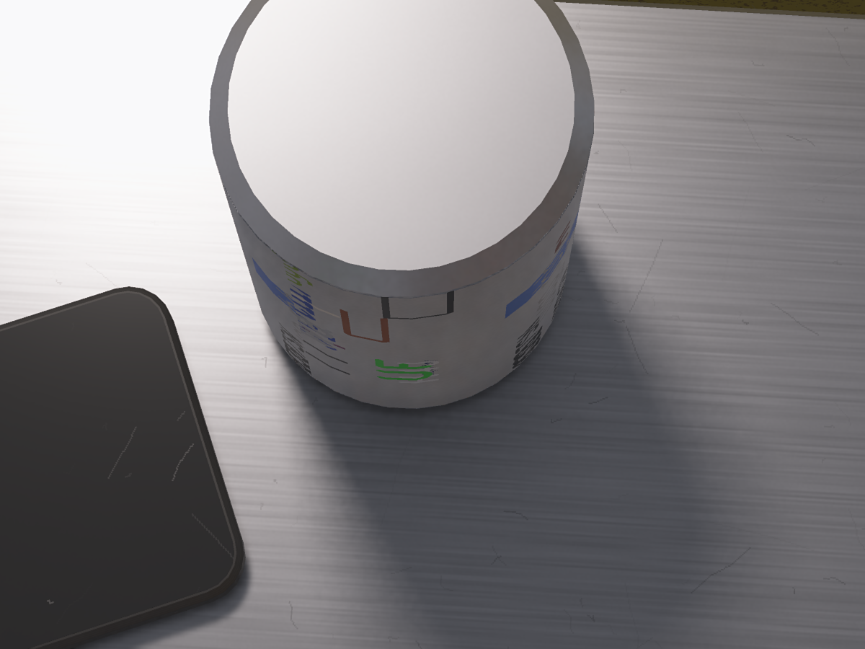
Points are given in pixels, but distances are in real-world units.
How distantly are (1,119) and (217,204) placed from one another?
5.7cm

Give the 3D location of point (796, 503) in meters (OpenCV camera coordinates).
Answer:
(0.084, 0.041, 0.534)

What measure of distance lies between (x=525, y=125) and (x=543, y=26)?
0.067ft

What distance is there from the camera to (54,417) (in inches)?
20.94

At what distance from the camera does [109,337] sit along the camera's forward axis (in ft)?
1.76

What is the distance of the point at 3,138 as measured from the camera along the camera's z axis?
55.7 cm

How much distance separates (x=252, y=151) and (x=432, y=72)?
37mm

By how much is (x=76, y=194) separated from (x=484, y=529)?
0.13 metres

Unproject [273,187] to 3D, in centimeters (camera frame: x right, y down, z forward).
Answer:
(-3.0, -2.6, 43.8)

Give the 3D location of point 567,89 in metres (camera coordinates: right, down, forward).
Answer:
(0.026, -0.045, 0.443)

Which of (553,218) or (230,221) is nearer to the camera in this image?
(553,218)

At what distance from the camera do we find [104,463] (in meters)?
0.53

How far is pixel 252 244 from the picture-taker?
45.6 centimetres

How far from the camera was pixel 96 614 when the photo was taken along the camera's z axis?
52.1 cm

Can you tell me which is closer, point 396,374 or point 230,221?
point 396,374

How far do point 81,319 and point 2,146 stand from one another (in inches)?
1.99

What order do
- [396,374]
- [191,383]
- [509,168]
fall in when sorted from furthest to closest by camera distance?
[191,383], [396,374], [509,168]

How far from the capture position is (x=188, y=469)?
1.735ft

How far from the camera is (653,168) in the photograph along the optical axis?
0.55 metres

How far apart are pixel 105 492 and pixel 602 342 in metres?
0.12

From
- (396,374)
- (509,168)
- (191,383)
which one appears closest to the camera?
(509,168)

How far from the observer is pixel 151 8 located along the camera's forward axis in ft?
1.85
